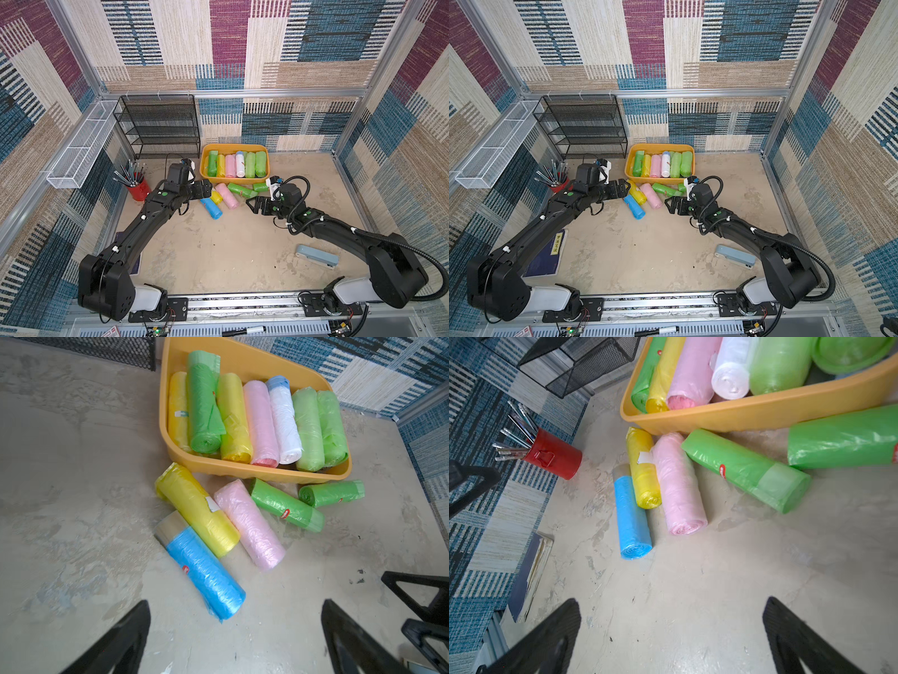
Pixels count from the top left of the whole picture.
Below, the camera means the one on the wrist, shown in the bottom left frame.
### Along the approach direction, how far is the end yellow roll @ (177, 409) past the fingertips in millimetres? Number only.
251

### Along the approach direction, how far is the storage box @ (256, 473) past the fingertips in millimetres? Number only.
212

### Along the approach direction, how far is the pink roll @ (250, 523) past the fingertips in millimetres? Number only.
169

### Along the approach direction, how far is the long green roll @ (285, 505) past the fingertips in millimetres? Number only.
214

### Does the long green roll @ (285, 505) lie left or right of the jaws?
right

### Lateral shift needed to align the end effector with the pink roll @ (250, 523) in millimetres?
20 to the right

